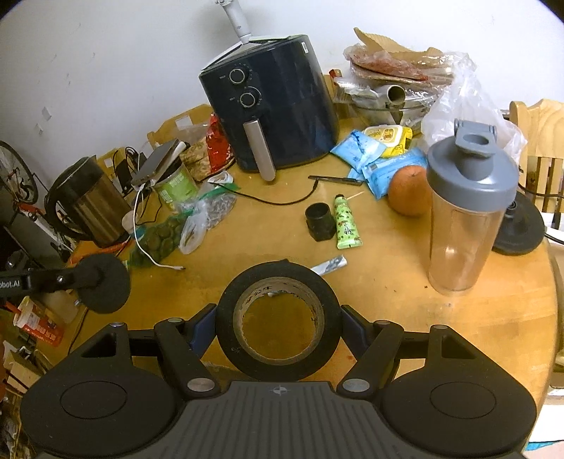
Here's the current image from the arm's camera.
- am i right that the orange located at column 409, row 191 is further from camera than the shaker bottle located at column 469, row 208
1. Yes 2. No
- 1
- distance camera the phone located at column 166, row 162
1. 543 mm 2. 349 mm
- 1
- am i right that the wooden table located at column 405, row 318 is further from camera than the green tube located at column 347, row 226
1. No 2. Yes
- 1
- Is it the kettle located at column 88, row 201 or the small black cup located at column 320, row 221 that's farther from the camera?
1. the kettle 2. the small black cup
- 1
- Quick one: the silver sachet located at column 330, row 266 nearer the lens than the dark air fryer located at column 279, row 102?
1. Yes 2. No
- 1
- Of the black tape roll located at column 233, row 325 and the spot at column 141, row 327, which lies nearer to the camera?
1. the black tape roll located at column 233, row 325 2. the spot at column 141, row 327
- 1
